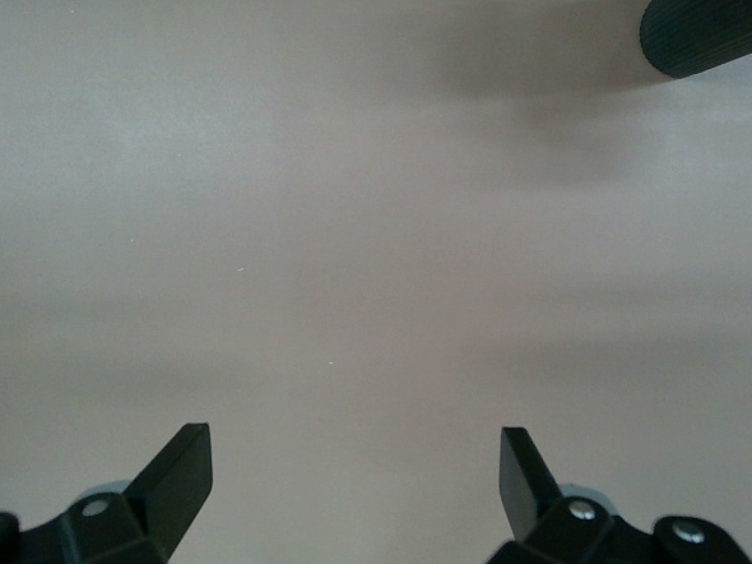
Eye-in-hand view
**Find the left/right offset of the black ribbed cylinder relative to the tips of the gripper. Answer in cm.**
right: 27.6 cm

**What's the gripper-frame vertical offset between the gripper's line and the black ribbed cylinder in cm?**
up: 22.9 cm

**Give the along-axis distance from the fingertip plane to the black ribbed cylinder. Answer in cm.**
around 24.2 cm

